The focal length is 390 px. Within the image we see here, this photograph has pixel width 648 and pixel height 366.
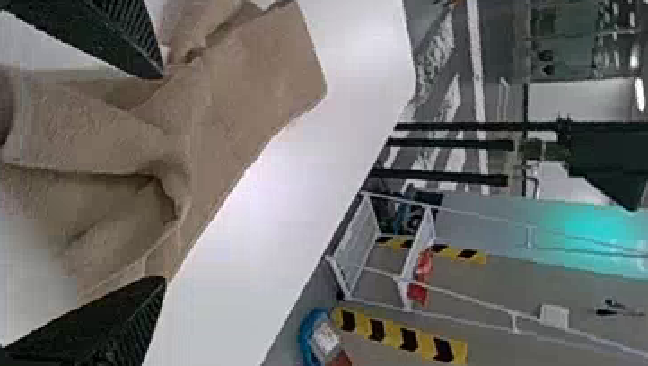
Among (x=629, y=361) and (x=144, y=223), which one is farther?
(x=629, y=361)

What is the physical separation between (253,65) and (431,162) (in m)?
3.604

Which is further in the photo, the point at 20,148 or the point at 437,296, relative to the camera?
the point at 437,296

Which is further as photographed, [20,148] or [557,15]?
[557,15]

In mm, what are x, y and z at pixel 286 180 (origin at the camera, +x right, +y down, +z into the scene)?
(-55, -4, 561)

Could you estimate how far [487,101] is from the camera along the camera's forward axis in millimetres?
5647

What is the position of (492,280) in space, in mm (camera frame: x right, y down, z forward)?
(972, 565, 2261)

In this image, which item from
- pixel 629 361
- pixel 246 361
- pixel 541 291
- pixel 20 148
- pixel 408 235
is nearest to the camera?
pixel 20 148

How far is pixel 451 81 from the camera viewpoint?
4091 mm

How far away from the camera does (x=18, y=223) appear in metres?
0.284

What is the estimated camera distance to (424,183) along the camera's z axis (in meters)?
3.230

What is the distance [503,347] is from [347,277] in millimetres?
896

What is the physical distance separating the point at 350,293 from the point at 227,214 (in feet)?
6.838

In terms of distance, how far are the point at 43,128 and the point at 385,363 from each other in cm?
252.5

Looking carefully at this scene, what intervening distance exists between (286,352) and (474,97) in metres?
4.168

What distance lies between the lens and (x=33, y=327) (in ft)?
0.976

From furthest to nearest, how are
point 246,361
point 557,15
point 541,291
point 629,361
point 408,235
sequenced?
point 557,15
point 408,235
point 541,291
point 629,361
point 246,361

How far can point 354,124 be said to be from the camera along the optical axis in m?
0.726

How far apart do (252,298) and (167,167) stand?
0.246 m

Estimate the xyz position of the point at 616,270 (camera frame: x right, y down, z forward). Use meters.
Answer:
(1.561, 0.465, 2.087)

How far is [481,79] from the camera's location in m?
5.261

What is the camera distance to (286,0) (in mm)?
444

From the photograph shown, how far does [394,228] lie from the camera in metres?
2.795
